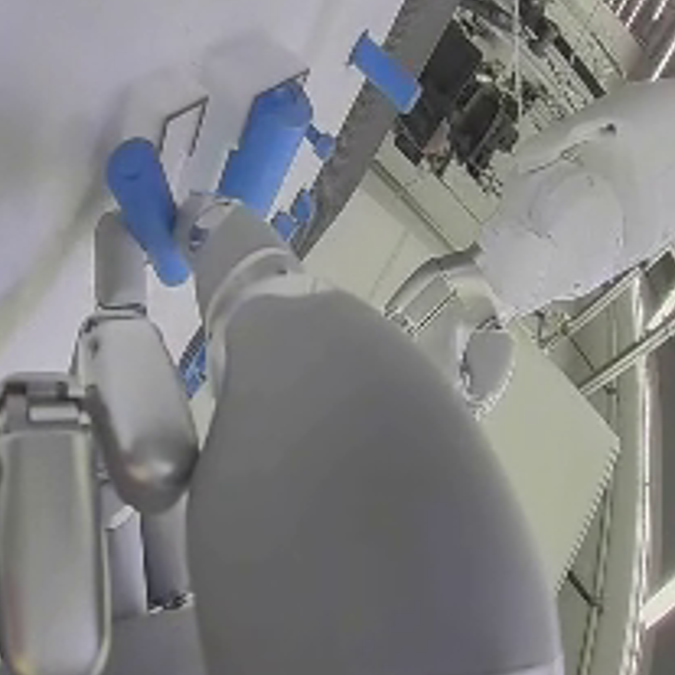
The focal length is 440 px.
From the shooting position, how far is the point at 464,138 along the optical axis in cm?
191.8

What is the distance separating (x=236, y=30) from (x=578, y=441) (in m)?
1.48

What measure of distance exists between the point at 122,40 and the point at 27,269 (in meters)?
0.06

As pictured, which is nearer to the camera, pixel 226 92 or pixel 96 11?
pixel 96 11

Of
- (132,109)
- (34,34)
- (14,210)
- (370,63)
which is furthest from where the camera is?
(370,63)

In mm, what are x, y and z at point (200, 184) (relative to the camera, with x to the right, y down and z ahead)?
(-47, -44, 145)

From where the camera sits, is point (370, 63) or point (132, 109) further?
point (370, 63)

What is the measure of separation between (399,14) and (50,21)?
322 mm

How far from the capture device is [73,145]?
91 millimetres

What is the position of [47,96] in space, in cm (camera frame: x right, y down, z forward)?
(-6.1, -4.4, 7.5)

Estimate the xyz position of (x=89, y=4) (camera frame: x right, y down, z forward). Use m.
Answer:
(-0.049, -0.058, 0.072)

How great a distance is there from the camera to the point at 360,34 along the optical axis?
0.24 meters

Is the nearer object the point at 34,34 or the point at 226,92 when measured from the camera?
the point at 34,34

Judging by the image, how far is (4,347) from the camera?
0.11 metres

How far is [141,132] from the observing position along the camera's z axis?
10.7 centimetres

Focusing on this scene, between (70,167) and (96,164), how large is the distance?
0.033 ft

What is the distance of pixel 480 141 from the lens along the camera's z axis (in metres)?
1.90

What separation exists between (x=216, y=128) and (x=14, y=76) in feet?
0.23

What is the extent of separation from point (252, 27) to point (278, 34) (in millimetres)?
22

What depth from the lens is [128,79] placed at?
0.10 m

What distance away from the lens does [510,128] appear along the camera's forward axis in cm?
188.6

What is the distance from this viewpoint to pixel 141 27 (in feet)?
0.30

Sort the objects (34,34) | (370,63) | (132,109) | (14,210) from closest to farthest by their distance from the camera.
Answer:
(34,34)
(14,210)
(132,109)
(370,63)
